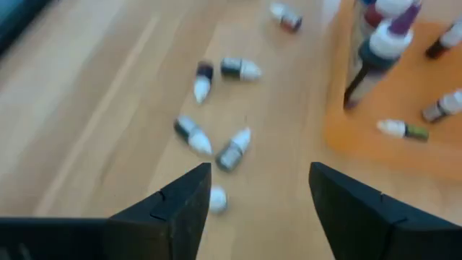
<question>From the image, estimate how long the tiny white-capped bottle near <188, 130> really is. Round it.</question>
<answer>5cm</answer>
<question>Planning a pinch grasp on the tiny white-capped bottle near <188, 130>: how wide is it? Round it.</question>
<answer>2cm</answer>
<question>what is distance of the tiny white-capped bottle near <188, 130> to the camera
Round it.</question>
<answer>24cm</answer>
